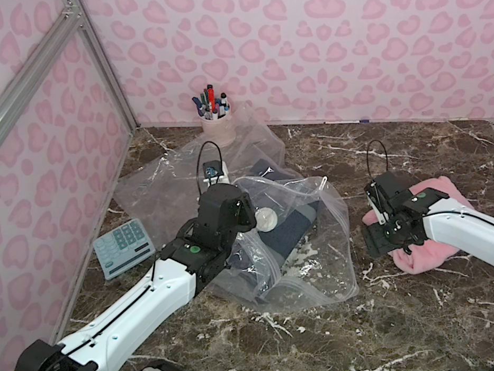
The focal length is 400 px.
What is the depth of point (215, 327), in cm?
85.2
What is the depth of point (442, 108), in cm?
124.2
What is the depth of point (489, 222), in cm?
56.4
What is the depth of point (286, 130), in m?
1.226
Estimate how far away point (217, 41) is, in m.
1.058
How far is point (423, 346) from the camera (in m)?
0.823
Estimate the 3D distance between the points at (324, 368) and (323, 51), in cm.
76.9
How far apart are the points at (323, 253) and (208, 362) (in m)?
0.338
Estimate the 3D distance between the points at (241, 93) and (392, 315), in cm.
73.0
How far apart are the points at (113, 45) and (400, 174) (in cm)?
85.8
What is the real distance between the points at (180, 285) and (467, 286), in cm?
66.6
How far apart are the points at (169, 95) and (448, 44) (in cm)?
81.1
